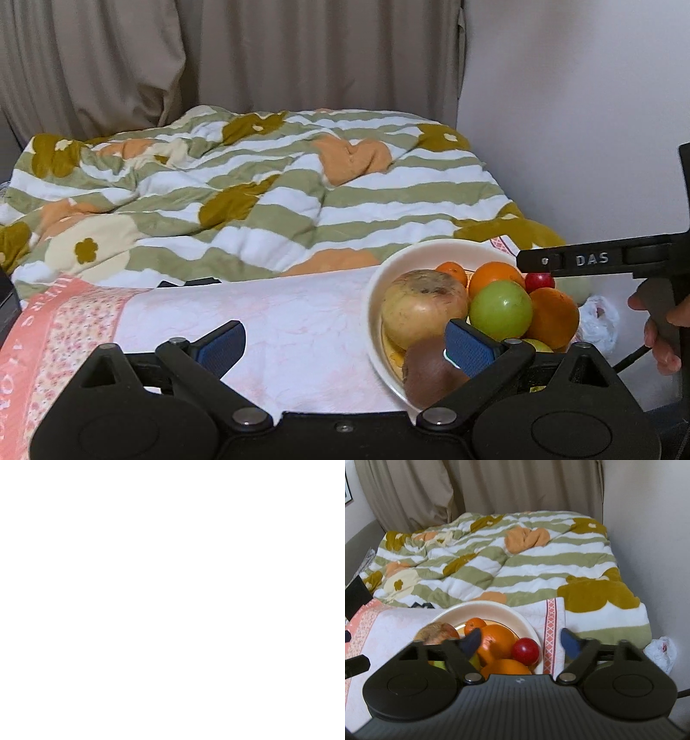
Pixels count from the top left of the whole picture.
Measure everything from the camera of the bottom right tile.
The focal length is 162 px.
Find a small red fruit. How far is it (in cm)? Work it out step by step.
Position in the image: (525, 650)
Edge pixels: (514, 644), (540, 658)
Apparent size = √((540 - 514)² + (658 - 644)²) = 30 px
Actual size ≈ 3.2 cm
Depth = focal length × actual size / apparent size = 162 × 3.2 / 30 = 17.3 cm
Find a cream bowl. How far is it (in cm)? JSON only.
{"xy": [496, 608], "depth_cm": 23.8}
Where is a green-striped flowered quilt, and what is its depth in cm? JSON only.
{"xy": [517, 561], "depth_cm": 67.9}
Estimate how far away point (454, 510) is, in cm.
112.3
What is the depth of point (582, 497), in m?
1.012
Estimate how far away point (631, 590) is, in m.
0.693
